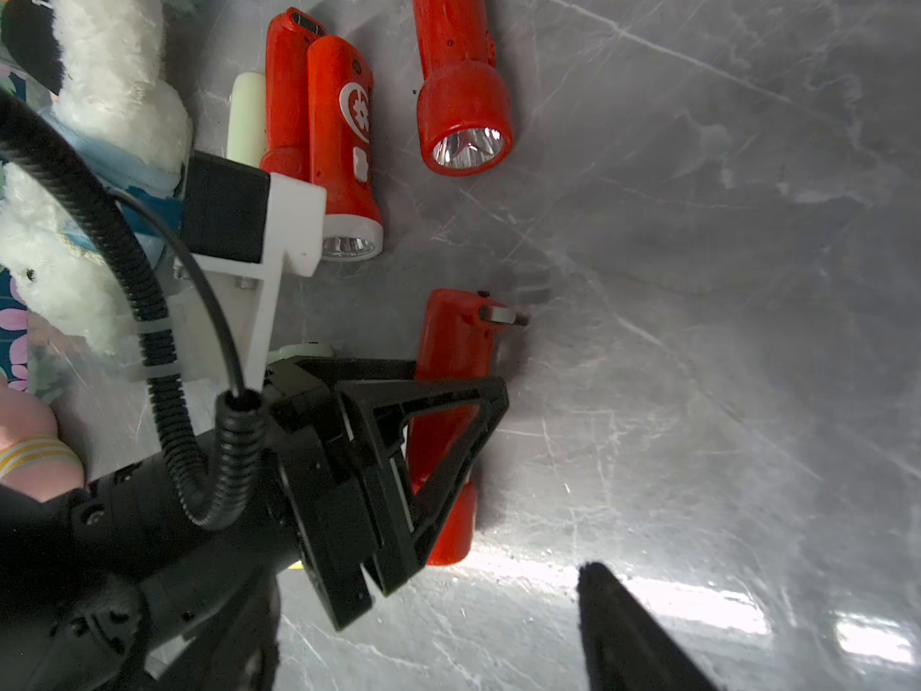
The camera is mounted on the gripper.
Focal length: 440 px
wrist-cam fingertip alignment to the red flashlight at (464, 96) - right: 1.9cm, then up: 9.1cm
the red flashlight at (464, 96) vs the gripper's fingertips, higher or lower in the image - higher
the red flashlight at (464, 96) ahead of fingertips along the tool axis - 16.1cm
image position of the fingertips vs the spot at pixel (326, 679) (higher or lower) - higher
